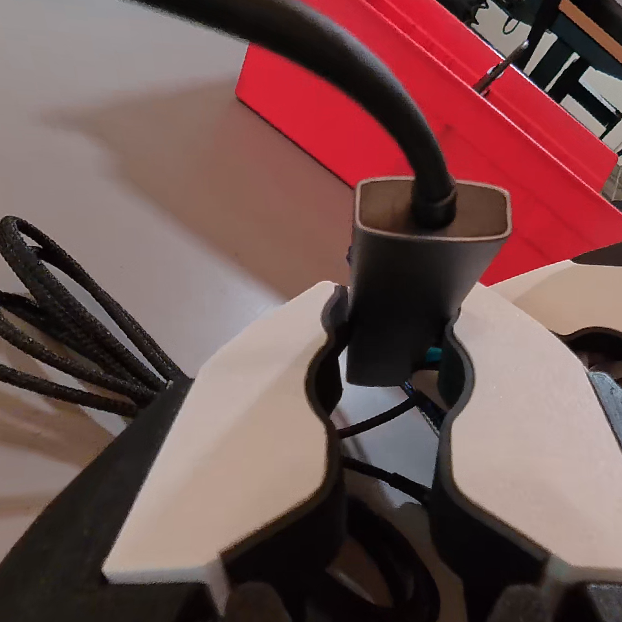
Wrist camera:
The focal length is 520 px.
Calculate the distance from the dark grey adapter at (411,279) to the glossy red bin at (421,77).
25.5cm
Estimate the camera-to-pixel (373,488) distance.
20.5cm
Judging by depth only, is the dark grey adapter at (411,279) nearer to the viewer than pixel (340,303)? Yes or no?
yes
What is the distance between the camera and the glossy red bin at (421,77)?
30.3cm
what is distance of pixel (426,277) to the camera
9.0cm
